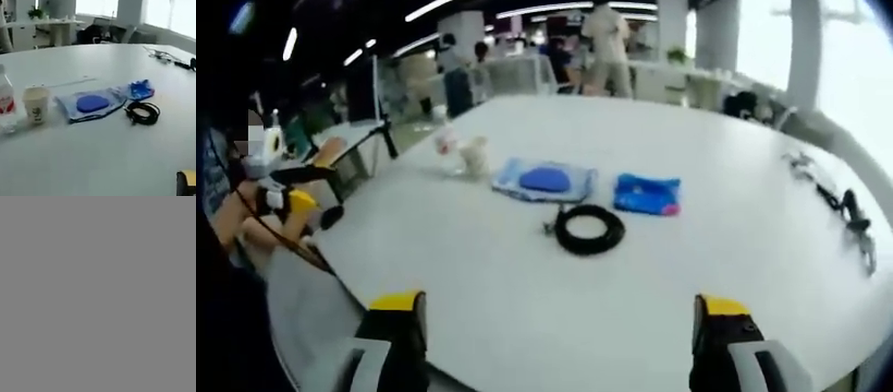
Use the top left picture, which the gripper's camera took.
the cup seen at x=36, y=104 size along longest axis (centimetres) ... 9.7
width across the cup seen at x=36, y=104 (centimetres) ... 5.8
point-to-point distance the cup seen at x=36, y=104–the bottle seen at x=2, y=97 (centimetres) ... 8.6
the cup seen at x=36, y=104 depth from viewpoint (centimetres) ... 40.0
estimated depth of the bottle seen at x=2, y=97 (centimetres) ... 34.4
